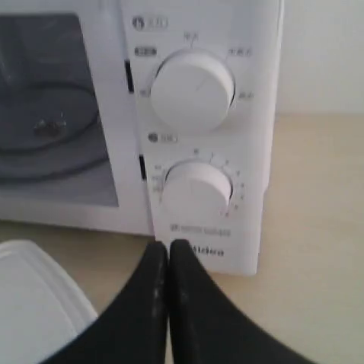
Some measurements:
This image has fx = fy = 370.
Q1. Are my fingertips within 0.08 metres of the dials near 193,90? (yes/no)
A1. No

